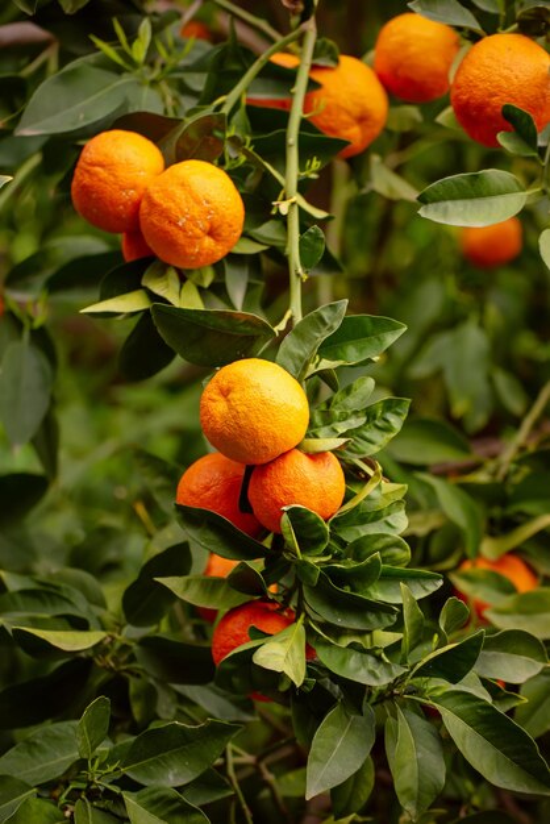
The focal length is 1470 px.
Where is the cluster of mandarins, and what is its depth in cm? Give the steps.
Position in the image: (276, 474)
Opposite edges: (245, 643), (261, 361)
Size in the image = sqrt((261 - 245)^2 + (643 - 361)^2) = 282 px
Physical size: about 15.9 cm
Depth = focal length * physical size / size in the image = 1470 * 15.9 / 282 = 82.9 cm
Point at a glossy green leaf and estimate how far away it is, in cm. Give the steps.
Position in the image: (211, 333)
Opposite edges: (157, 327), (274, 336)
Size in the image = sqrt((274 - 157)^2 + (336 - 327)^2) = 117 px
Physical size: about 6.9 cm
Depth = focal length * physical size / size in the image = 1470 * 6.9 / 117 = 86.7 cm
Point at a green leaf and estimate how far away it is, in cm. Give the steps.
Position in the image: (79, 99)
Opposite edges: (21, 117), (138, 82)
Size in the image = sqrt((138 - 21)^2 + (117 - 82)^2) = 122 px
Physical size: about 8.4 cm
Depth = focal length * physical size / size in the image = 1470 * 8.4 / 122 = 101.2 cm
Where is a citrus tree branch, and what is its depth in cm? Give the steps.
Position in the image: (295, 169)
Opposite edges: (292, 319), (316, 3)
Size in the image = sqrt((316 - 292)^2 + (319 - 3)^2) = 317 px
Physical size: about 19.9 cm
Depth = focal length * physical size / size in the image = 1470 * 19.9 / 317 = 92.3 cm
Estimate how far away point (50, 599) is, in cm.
100.2
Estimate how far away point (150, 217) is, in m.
0.895
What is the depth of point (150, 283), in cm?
92.0
